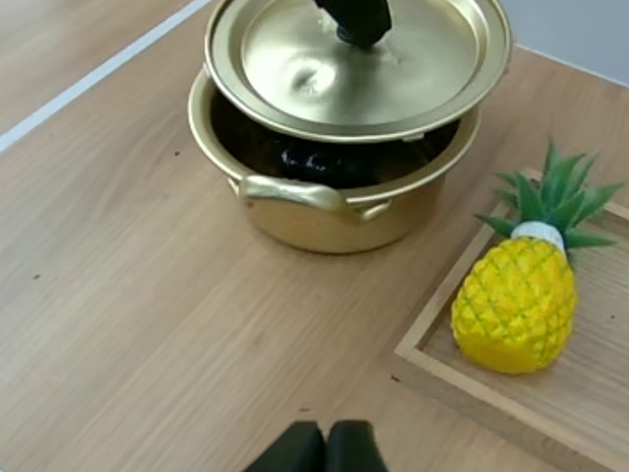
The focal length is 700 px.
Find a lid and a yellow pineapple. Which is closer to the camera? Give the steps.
Lid: at (278, 59), depth ≈ 37.2 cm
Yellow pineapple: at (512, 314), depth ≈ 31.9 cm
Comparison: 31.9 < 37.2
Closer: yellow pineapple
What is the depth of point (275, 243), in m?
0.421
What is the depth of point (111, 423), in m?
0.344
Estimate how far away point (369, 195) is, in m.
0.352
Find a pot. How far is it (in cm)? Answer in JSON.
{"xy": [396, 207], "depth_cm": 37.9}
